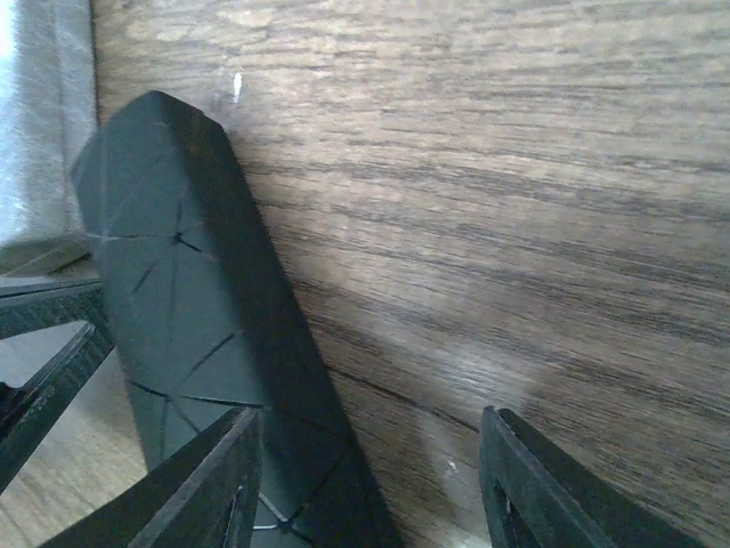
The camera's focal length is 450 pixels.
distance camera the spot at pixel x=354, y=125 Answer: The spot at pixel x=354, y=125 sits about 5.3 inches away.
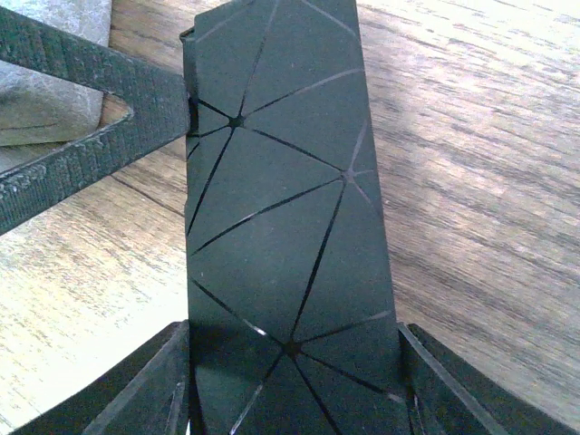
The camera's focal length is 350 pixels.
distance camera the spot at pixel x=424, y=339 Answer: The spot at pixel x=424, y=339 sits about 3.2 inches away.
